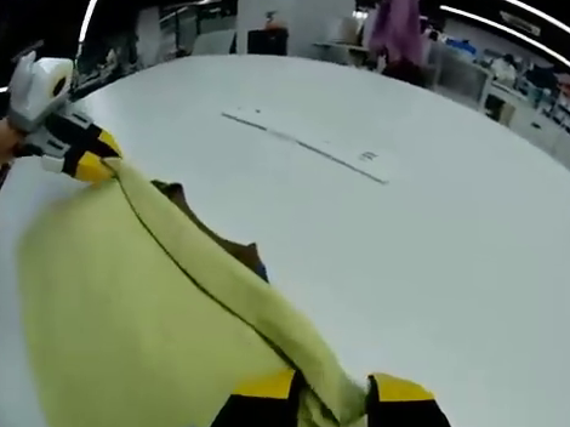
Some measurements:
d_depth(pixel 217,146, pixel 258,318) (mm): 177
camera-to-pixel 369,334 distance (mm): 124
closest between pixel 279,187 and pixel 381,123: pixel 279,187
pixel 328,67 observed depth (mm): 749
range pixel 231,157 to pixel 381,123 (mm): 230
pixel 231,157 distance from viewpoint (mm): 274
